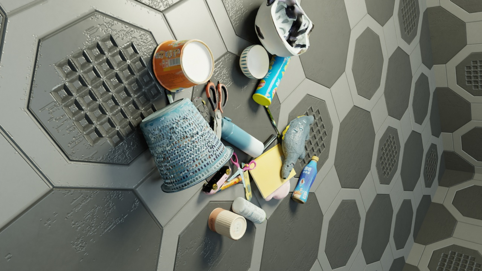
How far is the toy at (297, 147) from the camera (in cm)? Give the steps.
Edge pixels: (301, 115), (284, 179)
Real size across the view ≈ 26.7 cm
Size in pixels = √((301 - 284)² + (179 - 115)²) = 66 px
Focal length ≈ 350 px
Depth = focal length · real size / size in pixels = 350 · 26.7 / 66 = 141.6 cm
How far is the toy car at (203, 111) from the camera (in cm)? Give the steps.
Edge pixels: (193, 98), (213, 126)
Real size across the view ≈ 11.0 cm
Size in pixels = √((213 - 193)² + (126 - 98)²) = 34 px
Depth = focal length · real size / size in pixels = 350 · 11.0 / 34 = 113.2 cm
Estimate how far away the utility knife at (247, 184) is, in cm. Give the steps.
Edge pixels: (243, 163), (249, 200)
Real size across the view ≈ 14.2 cm
Size in pixels = √((249 - 243)² + (200 - 163)²) = 37 px
Depth = focal length · real size / size in pixels = 350 · 14.2 / 37 = 134.3 cm
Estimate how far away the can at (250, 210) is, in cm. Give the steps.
Edge pixels: (232, 202), (266, 219)
Real size across the view ≈ 13.9 cm
Size in pixels = √((266 - 232)² + (219 - 202)²) = 38 px
Depth = focal length · real size / size in pixels = 350 · 13.9 / 38 = 128.0 cm
